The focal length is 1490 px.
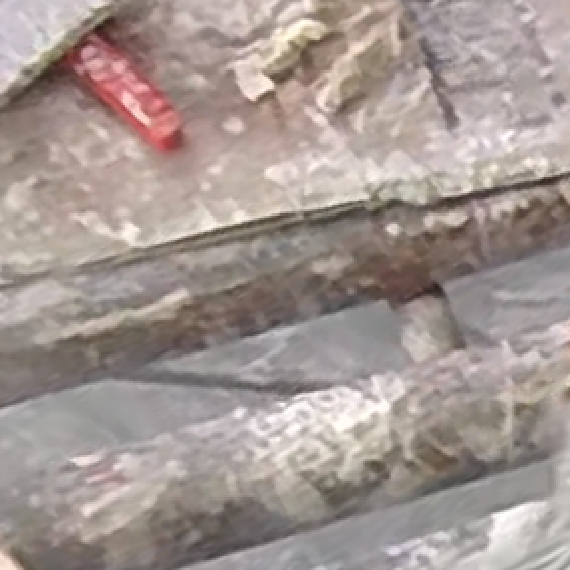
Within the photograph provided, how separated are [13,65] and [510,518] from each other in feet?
0.73

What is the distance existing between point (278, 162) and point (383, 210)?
0.04m

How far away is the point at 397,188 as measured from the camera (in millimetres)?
503

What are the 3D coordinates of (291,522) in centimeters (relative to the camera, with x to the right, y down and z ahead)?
(0.2, 7.5, 47.5)

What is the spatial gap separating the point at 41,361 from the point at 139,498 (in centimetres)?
6.1

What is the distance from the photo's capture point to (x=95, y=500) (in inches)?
18.14

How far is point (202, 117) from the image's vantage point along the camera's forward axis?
1.708 ft

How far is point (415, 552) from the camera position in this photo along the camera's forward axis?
0.46 meters

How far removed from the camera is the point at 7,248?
0.50m

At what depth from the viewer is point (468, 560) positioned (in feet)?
1.49

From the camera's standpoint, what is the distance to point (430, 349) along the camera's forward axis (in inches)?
20.62

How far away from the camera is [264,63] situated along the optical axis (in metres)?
0.53

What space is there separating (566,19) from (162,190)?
0.543 ft

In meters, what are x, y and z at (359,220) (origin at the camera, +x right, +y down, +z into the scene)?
(0.025, -0.022, 0.501)

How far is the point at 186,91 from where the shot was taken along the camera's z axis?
533 mm

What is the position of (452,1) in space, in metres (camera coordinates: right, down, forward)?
(0.063, -0.106, 0.550)

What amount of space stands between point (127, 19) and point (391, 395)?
0.17 m
